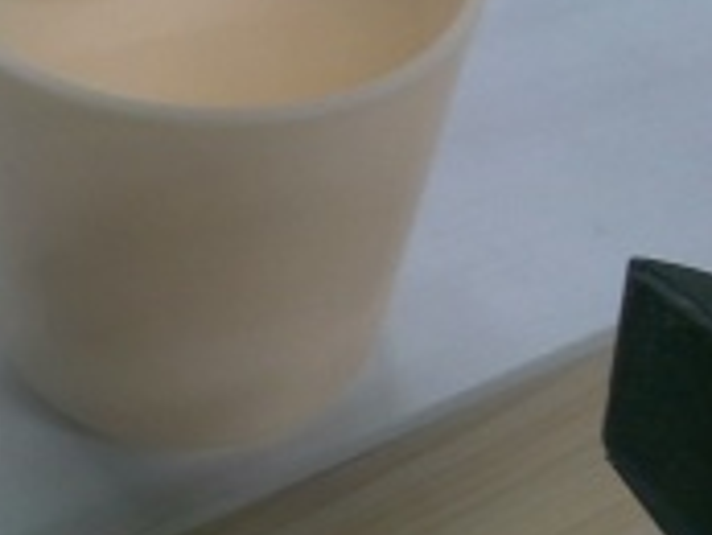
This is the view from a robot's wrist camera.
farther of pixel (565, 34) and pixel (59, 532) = pixel (565, 34)
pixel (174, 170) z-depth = 11.3 cm
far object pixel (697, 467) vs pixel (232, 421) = pixel (232, 421)
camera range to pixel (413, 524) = 19.2 cm
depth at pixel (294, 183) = 12.1 cm
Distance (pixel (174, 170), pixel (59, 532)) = 8.3 cm
